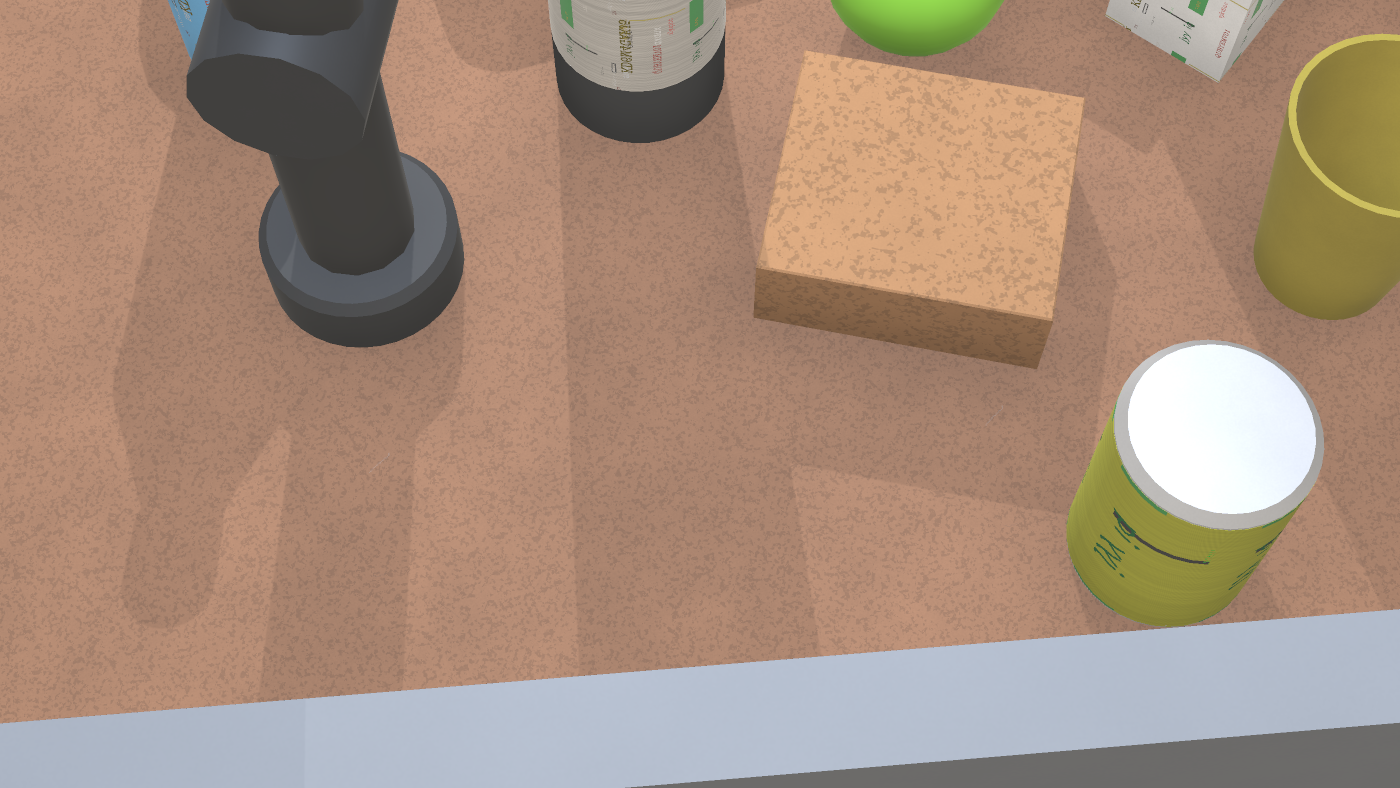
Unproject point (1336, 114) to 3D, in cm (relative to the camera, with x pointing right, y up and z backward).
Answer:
(26.1, 11.5, -81.6)

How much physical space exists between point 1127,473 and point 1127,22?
0.289 meters

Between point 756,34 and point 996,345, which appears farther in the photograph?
point 756,34

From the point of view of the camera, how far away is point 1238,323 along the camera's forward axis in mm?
843

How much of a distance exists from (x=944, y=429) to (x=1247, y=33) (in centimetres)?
23.4

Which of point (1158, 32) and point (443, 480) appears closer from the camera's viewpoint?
point (443, 480)

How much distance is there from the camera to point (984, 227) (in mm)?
813

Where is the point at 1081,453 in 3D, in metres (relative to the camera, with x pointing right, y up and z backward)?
(0.157, -0.024, -0.817)

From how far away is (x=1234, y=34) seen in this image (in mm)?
865

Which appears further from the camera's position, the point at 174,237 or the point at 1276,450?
the point at 174,237

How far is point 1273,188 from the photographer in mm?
803

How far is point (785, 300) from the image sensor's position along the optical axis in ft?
2.704

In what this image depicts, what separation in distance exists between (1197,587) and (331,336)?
36.3 cm

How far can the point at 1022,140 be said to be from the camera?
831 mm

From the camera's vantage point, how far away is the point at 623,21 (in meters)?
0.803

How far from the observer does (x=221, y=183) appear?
873mm

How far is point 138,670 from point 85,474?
8.9 centimetres
